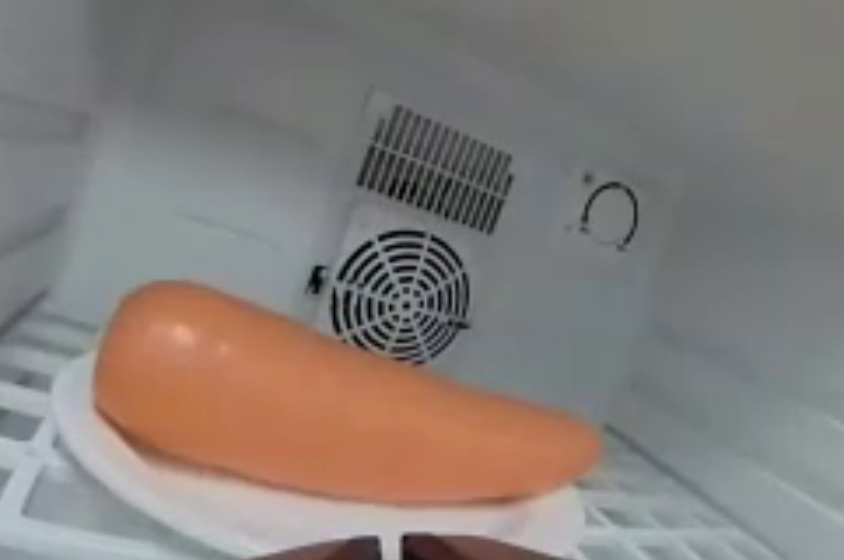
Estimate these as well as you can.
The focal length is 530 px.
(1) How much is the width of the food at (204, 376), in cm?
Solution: I'd estimate 3.8cm.
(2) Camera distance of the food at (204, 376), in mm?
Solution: Around 120mm.
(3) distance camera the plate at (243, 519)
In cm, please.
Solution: Somewhere near 12.9cm.
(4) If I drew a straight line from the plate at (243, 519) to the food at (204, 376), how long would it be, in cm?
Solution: Somewhere around 4.2cm.
